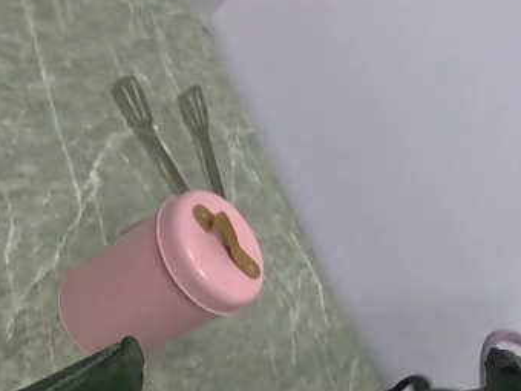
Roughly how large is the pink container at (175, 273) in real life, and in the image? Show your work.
Physical size ≈ 18.9 cm
Opposite edges: (63, 324), (251, 230)
Size in the image = sqrt((251 - 63)^2 + (324 - 230)^2) = 210 px
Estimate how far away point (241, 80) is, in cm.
100.8
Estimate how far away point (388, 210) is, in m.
0.959
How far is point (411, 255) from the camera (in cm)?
96.1
